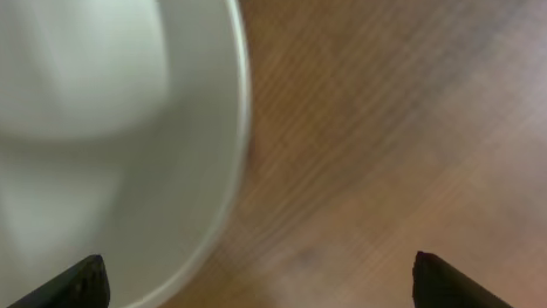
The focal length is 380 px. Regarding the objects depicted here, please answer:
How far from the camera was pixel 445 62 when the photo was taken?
5.65 inches

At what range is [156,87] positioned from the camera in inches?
6.29

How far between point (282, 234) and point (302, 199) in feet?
0.068

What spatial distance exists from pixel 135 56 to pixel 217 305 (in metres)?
0.130

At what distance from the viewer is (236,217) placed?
17.9 cm

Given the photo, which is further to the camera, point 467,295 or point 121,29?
point 121,29

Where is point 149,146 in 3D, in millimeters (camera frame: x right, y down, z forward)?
(-56, -3, 170)

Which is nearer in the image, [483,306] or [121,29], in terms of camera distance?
[483,306]

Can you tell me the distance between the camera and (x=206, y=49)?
0.497 feet

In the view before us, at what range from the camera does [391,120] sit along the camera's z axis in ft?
0.504

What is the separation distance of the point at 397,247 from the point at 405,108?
64 mm

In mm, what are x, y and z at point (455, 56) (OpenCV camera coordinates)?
(67, -36, 142)

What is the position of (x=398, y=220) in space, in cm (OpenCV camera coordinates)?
(5.4, 2.9, 16.9)

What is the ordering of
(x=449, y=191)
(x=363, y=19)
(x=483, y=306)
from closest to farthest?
(x=483, y=306) → (x=363, y=19) → (x=449, y=191)

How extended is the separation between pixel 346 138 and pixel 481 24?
64 millimetres

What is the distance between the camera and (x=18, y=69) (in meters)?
0.164

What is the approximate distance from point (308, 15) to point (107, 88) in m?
0.092

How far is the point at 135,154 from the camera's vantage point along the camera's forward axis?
0.172 m

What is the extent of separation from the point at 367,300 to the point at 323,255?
31 millimetres

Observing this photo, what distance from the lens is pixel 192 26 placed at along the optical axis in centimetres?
14.9

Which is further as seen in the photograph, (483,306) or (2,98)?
(2,98)

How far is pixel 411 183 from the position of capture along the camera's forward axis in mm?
163

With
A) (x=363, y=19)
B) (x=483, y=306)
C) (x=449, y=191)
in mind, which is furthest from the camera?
(x=449, y=191)
